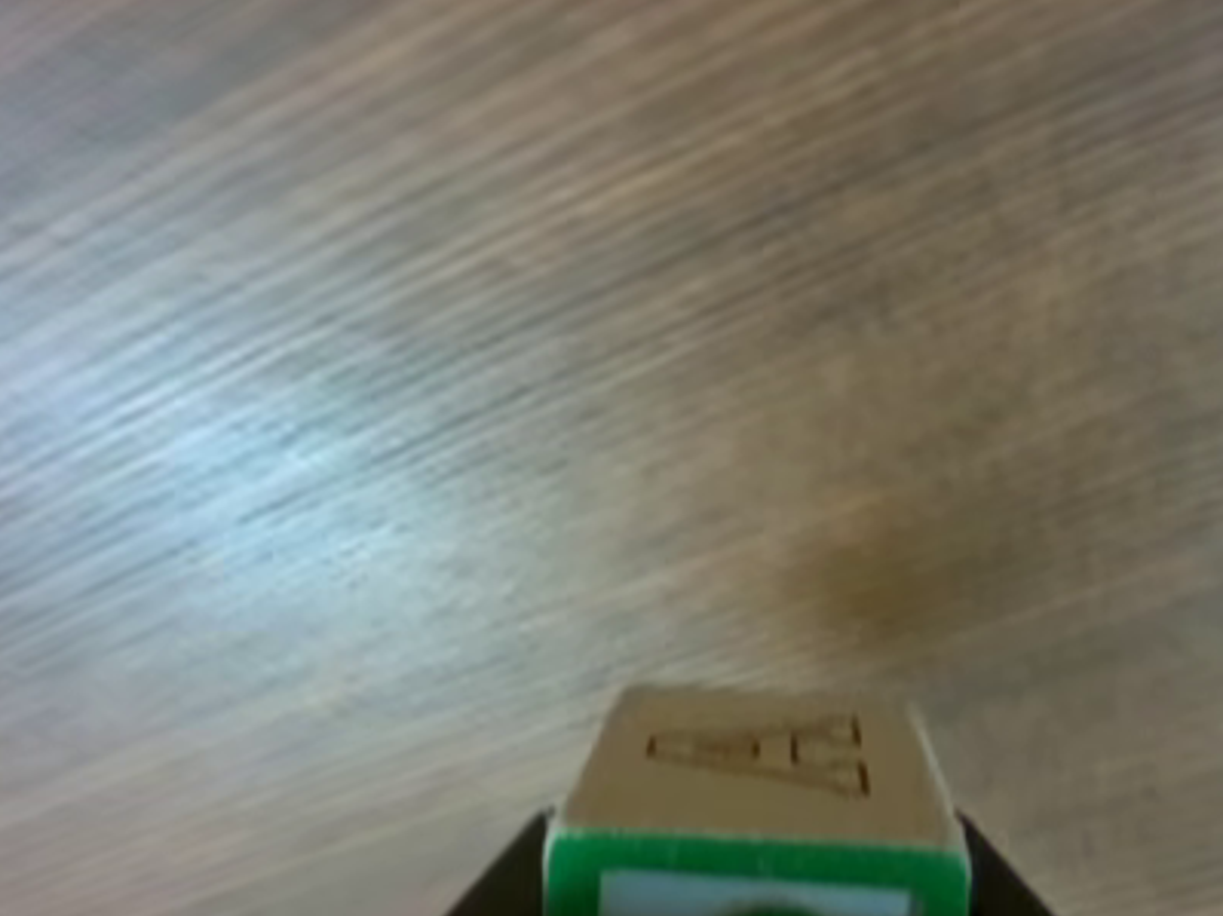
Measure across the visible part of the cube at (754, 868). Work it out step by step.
Real size: about 3.0 cm
Edge pixels: (547, 868), (967, 868)
Apparent size = 967 - 547 = 420 px
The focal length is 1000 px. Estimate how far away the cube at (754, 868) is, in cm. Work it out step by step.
Distance from the camera = focal length * real size / apparent size = 1000 * 3.0 / 420 = 7.1 cm
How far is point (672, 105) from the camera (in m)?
0.107
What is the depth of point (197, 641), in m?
0.130
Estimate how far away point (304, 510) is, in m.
0.124
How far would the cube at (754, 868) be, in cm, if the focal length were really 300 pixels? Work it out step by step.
Distance from the camera = focal length * real size / apparent size = 300 * 3.0 / 420 = 2.1 cm
